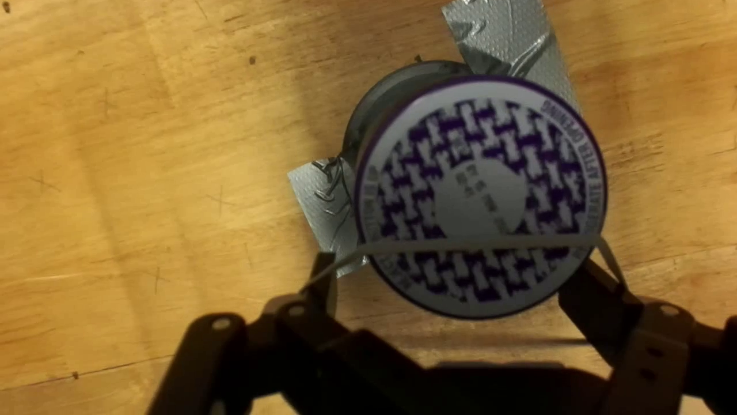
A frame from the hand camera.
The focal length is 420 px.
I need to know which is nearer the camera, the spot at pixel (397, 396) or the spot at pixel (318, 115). spot at pixel (397, 396)
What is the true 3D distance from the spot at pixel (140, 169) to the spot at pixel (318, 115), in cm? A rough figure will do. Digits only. 11
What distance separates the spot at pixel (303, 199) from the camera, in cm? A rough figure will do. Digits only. 25
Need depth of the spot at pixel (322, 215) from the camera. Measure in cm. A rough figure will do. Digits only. 25
